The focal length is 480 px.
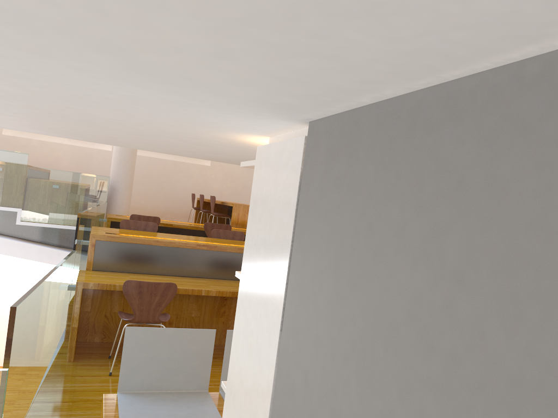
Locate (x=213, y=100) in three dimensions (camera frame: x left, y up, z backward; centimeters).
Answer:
(13, 21, -94)

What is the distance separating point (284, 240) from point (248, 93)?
0.38m

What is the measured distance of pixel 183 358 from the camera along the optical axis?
8.18 feet

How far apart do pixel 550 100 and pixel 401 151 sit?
9.6 inches

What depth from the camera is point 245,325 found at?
50.5 inches

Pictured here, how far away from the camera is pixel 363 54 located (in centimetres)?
56

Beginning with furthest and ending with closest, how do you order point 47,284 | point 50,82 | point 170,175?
point 170,175
point 47,284
point 50,82

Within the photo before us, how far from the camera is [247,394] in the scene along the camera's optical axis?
1.21 m

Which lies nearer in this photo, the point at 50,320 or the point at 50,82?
the point at 50,82

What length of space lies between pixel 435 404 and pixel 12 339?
212cm

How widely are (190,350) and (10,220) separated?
5.47 m

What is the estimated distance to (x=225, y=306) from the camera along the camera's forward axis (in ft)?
14.8

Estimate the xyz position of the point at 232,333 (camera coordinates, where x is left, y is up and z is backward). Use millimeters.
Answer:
(249, -667, -2578)

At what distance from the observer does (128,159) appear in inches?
349

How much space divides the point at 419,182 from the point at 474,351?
0.23 metres

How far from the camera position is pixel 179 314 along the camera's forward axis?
4361mm

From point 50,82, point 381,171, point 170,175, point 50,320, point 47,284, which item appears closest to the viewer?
point 381,171

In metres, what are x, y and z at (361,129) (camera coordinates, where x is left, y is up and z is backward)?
(-0.14, 0.14, -0.82)

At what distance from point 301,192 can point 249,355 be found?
46 centimetres

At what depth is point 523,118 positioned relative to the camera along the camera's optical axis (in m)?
0.50

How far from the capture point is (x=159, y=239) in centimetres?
435

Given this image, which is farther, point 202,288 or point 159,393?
point 202,288
